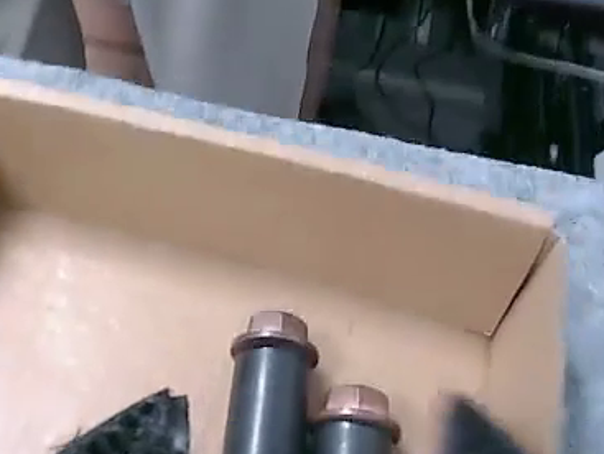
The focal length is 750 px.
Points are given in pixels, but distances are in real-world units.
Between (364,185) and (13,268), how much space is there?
0.294 ft

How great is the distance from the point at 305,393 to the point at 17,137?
0.09 meters

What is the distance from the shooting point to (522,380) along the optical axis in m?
0.17

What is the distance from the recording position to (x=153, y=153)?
0.18 metres

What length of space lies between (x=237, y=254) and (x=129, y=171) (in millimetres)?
34

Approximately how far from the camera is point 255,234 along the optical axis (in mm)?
185

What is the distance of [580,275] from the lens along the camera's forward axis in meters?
0.19

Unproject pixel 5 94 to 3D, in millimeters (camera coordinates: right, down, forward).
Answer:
(-70, -31, 174)

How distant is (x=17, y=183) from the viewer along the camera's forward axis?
19.1cm

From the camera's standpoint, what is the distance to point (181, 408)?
0.12 m

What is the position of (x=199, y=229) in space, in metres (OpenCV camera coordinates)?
(-0.026, 0.001, 0.186)

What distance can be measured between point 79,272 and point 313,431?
0.07m

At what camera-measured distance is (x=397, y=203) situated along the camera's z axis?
0.573 ft

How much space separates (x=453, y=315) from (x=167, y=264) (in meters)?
0.07

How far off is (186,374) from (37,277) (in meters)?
0.05

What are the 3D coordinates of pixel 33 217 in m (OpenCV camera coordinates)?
(-0.071, -0.003, 0.194)

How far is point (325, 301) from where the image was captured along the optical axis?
0.626 ft

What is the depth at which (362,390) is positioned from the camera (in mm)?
160
